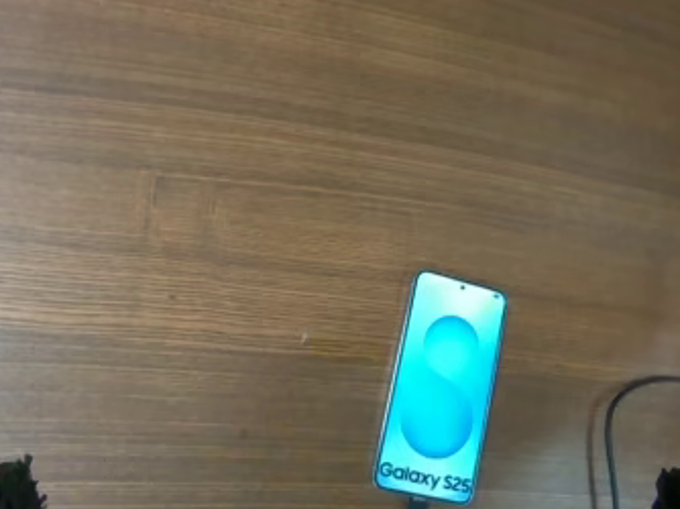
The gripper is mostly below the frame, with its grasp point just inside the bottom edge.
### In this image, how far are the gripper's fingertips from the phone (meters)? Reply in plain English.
The distance from the fingertips to the phone is 0.356 m.

